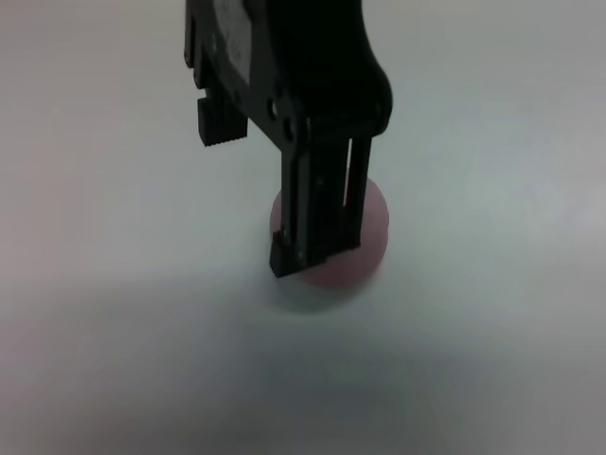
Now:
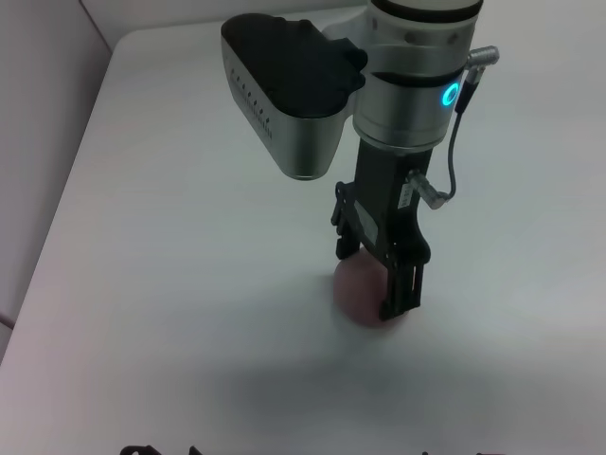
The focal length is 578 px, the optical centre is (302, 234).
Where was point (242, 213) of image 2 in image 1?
[143, 130]
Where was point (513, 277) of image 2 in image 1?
[524, 199]
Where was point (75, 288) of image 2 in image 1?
out of view
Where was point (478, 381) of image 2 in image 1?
[479, 346]
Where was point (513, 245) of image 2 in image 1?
[523, 154]
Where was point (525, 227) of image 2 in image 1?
[540, 127]
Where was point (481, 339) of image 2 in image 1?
[481, 289]
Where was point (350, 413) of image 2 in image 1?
[310, 400]
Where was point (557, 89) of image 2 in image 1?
out of view
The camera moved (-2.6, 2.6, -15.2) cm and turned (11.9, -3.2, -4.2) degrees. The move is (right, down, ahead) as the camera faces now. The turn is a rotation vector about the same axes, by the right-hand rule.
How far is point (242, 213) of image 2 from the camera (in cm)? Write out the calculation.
Same point in image 1: (143, 130)
Lens distortion: small
Corrected for the turn = (143, 130) rotated by (-11.9, 3.2, 4.2) degrees = (183, 242)
Shift in x = 183 - 242 = -59 px
Pixels from centre = 183 - 302 = -119 px
Depth = (focal length × move right - pixels from centre × move ahead) / shift = (578 × (-2.6) - (-119) × (-15.2)) / (-59) = (-1502.8 - 1808.8) / (-59) = -3311.6 / (-59) = 56.1 cm
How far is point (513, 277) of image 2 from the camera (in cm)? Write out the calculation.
Same point in image 1: (524, 199)
Lens distortion: small
Corrected for the turn = (524, 199) rotated by (-11.9, 3.2, 4.2) degrees = (563, 339)
Shift in y = 339 - 277 = 62 px
Pixels from centre = 339 - 234 = 105 px
Depth = (focal length × move down - pixels from centre × move ahead) / shift = (578 × 2.6 - 105 × (-15.2)) / 62 = (1502.8 - (-1596)) / 62 = 3098.8 / 62 = 50.0 cm
